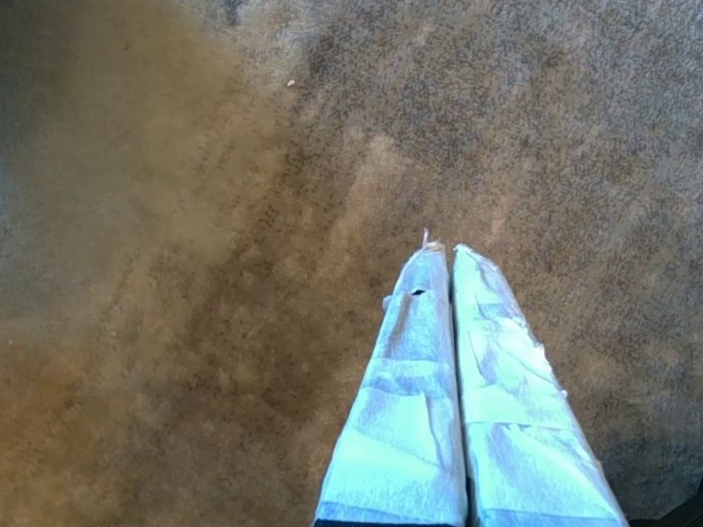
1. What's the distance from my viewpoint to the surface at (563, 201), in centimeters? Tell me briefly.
The surface at (563, 201) sits about 54.1 cm away.
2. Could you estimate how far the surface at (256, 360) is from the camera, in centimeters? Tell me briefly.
Its depth is about 55.8 cm.
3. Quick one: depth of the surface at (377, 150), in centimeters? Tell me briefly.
Close to 55.0 cm.
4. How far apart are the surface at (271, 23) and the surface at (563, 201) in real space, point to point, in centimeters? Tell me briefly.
Close to 30.7 cm.
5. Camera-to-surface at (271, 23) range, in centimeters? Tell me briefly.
That's 55.4 cm.
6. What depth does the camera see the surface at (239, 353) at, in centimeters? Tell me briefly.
Roughly 55.9 cm from the viewpoint.
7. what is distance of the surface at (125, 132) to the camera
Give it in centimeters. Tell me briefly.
About 56.3 cm.
